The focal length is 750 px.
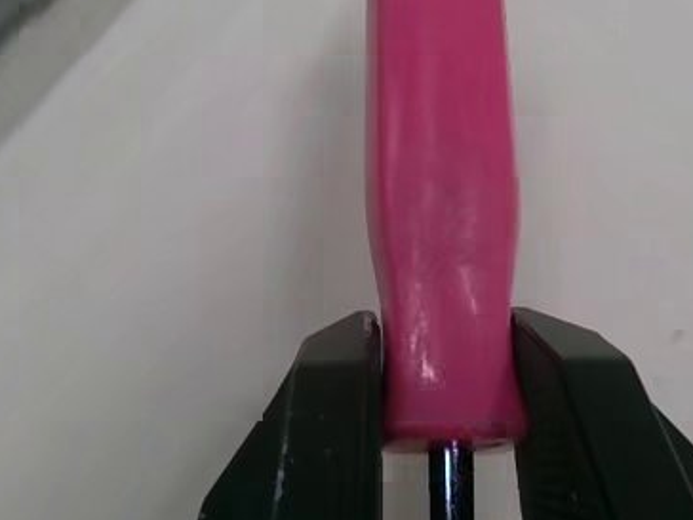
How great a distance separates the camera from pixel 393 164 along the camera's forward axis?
10.0 centimetres

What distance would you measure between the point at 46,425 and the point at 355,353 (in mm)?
68

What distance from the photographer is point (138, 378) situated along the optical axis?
0.425 feet

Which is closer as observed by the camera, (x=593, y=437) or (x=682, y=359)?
(x=593, y=437)

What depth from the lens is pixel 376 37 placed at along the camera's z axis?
110 mm

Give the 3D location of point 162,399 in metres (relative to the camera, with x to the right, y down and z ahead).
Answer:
(-0.031, 0.024, 0.129)

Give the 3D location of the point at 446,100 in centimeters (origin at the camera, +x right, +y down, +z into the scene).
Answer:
(1.4, -2.2, 10.1)

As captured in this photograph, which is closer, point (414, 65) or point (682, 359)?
point (414, 65)

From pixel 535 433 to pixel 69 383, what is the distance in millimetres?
82

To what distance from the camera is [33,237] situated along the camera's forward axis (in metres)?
0.138

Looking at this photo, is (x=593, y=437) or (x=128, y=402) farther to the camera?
(x=128, y=402)

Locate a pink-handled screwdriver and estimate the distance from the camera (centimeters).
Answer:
[442, 155], 9.8 centimeters

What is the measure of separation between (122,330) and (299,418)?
0.071 meters

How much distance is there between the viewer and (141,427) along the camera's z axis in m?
0.126

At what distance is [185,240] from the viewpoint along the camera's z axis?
0.141 meters

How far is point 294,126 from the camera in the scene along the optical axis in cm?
15.3

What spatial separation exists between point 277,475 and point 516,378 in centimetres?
3.7

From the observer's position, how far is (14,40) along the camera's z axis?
0.507 feet
